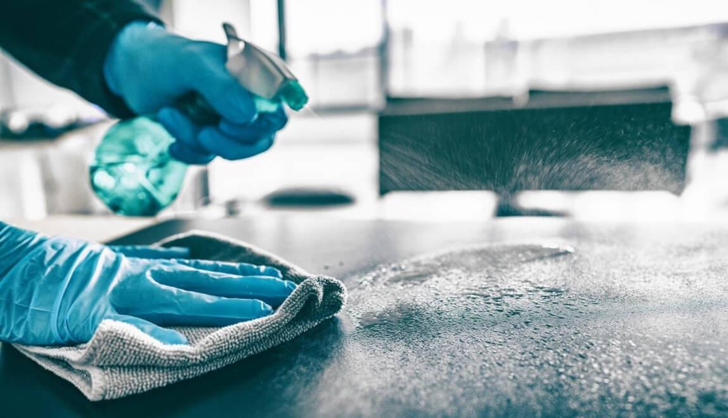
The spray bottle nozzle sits 16 inches from the camera.
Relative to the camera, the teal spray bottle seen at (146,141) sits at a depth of 20 inches.
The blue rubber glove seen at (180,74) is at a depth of 18 inches.
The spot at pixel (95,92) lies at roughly 22 inches from the camera.
